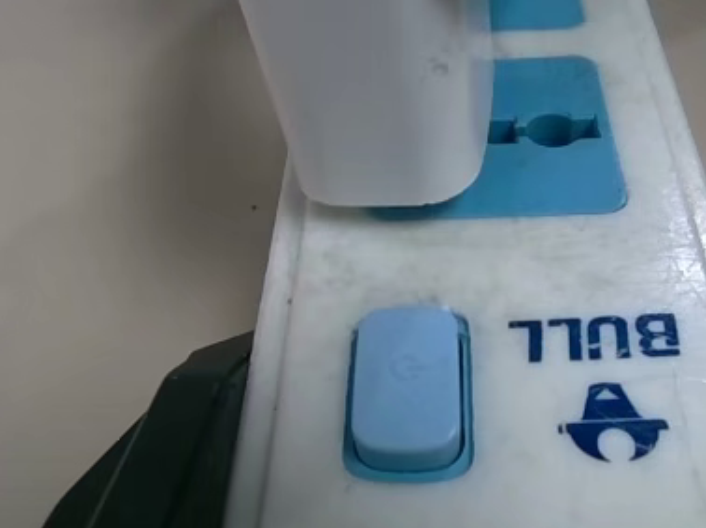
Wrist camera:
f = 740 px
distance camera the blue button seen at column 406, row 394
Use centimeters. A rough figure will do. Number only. 7
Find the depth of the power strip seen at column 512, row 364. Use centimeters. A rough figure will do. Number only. 8
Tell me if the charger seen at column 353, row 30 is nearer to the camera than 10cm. yes
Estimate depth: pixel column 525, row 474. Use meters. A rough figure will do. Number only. 0.07
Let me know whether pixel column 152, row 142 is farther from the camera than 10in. no
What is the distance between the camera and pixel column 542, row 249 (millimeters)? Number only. 85
